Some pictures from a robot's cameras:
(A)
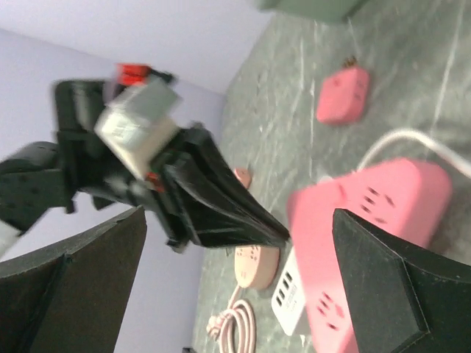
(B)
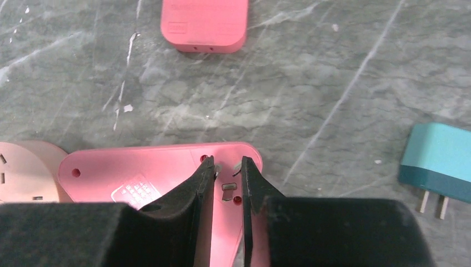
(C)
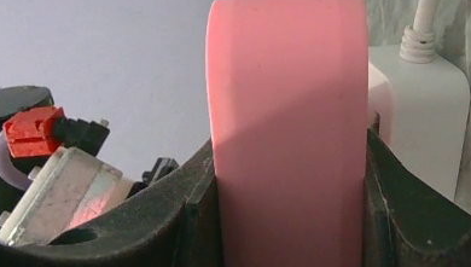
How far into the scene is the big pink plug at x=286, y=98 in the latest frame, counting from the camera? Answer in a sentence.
The camera depth at the big pink plug at x=286, y=98 in the latest frame is 9.8 centimetres.
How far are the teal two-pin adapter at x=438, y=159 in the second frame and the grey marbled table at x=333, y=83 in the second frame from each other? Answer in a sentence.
The Euclidean distance from the teal two-pin adapter at x=438, y=159 in the second frame to the grey marbled table at x=333, y=83 in the second frame measures 8.4 centimetres.
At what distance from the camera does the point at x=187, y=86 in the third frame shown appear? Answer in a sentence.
The point at x=187, y=86 in the third frame shown is at a depth of 87.7 centimetres.
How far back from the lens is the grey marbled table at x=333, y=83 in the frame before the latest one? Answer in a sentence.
Seen from the camera, the grey marbled table at x=333, y=83 in the frame before the latest one lies at a depth of 18.6 centimetres.
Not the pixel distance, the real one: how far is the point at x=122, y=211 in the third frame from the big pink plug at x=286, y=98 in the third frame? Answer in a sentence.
As the crow flies, the point at x=122, y=211 in the third frame to the big pink plug at x=286, y=98 in the third frame is 3.4 centimetres.
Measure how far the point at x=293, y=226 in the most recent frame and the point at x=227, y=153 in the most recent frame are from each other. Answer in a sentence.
The 3D distance between the point at x=293, y=226 in the most recent frame and the point at x=227, y=153 in the most recent frame comes to 2.0 centimetres.
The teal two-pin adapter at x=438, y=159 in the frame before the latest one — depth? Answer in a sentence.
The distance between the camera and the teal two-pin adapter at x=438, y=159 in the frame before the latest one comes out to 15.2 centimetres.
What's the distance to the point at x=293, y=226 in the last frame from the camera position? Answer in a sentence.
Relative to the camera, the point at x=293, y=226 in the last frame sits at a depth of 10.8 centimetres.
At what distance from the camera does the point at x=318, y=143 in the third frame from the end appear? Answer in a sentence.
The distance between the camera and the point at x=318, y=143 in the third frame from the end comes out to 37.0 centimetres.
